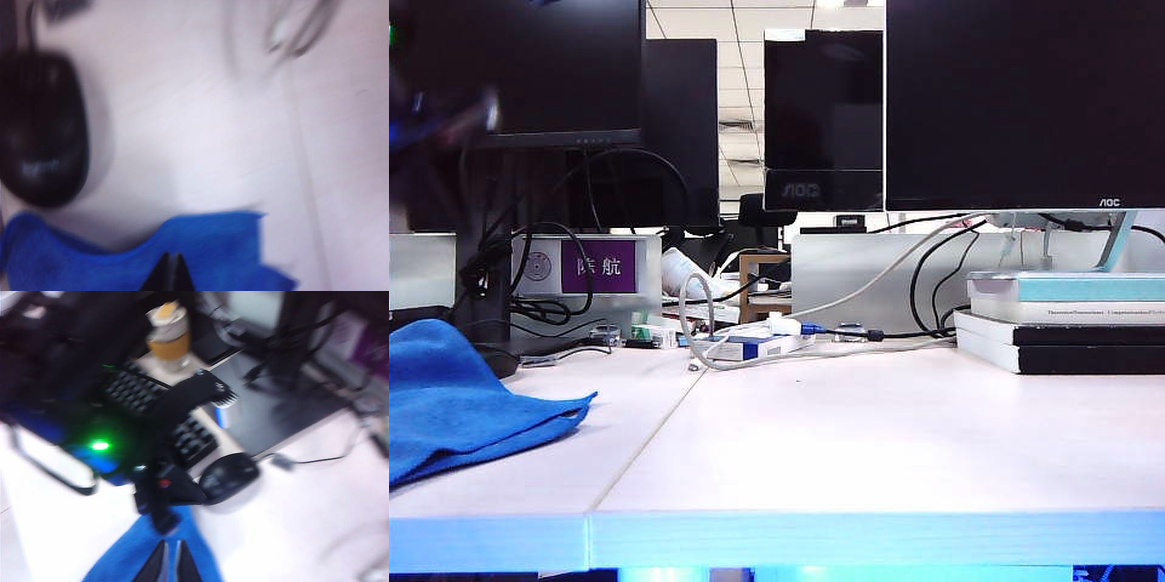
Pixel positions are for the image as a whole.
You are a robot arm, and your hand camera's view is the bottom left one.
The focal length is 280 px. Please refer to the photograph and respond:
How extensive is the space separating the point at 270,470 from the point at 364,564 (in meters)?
0.177

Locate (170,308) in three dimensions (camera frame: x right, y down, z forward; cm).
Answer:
(-5.1, -24.2, 52.8)

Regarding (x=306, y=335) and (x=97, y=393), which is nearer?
(x=97, y=393)

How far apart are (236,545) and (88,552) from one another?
0.710 ft

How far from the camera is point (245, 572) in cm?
37.2

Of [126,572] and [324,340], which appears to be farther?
[324,340]

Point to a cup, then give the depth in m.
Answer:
(167, 336), 0.538 m

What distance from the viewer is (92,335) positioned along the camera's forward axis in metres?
0.167

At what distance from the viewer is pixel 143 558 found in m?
0.371

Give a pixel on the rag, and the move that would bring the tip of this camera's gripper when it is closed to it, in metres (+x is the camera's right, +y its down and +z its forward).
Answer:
(134, 555), offset (-0.075, 0.121, 0.272)

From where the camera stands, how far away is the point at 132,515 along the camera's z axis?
436mm

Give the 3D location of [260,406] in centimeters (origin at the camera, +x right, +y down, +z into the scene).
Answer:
(11.9, -5.6, 53.1)

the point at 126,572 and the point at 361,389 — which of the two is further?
the point at 361,389

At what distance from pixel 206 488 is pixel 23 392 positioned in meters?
0.298

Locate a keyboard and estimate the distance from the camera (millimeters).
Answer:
[129,389], 560 millimeters

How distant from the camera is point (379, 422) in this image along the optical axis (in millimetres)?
479

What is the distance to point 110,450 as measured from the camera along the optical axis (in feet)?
0.676

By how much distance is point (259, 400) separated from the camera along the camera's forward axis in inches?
21.28

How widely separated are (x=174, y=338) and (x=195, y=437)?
0.217m

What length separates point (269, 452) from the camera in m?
0.477
